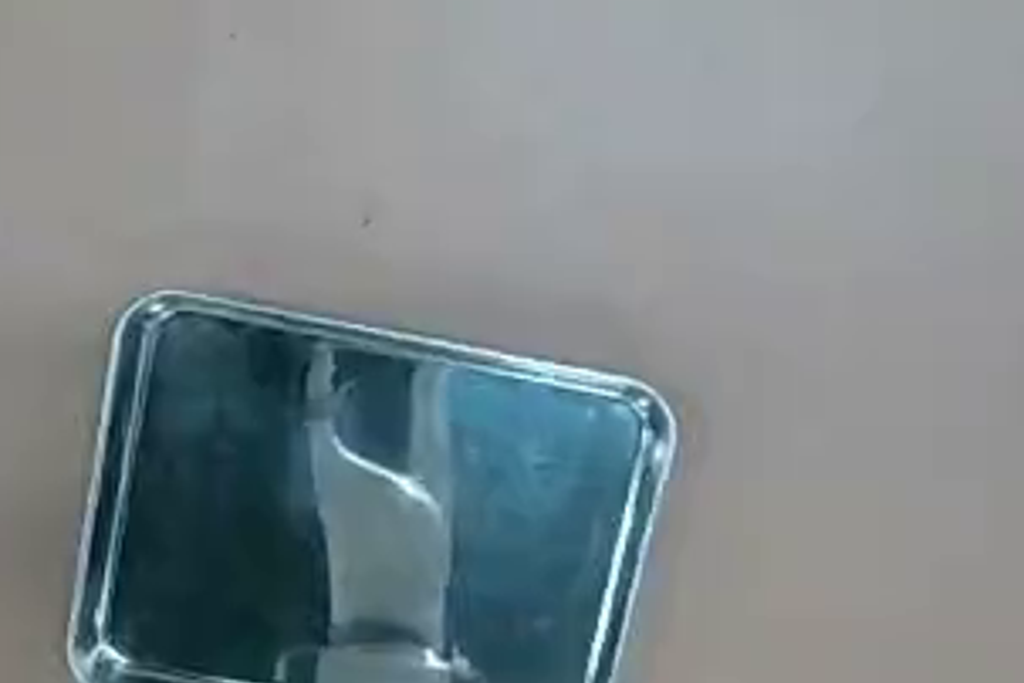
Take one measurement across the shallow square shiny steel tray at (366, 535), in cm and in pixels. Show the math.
True span ≈ 26.6 cm
Edges: (91, 485), (632, 586)
Span in the image = √((632 - 91)² + (586 - 485)²) = 550 px
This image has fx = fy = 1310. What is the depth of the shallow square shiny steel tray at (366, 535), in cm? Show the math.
Distance from the camera = focal length · true span / span in the image = 1310 · 26.6 / 550 = 63.4 cm
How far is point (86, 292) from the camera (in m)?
0.614
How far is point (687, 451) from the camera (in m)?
0.630
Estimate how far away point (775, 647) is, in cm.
64.9
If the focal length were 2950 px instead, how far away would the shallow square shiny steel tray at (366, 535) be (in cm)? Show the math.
Distance from the camera = focal length · true span / span in the image = 2950 · 26.6 / 550 = 142.7 cm
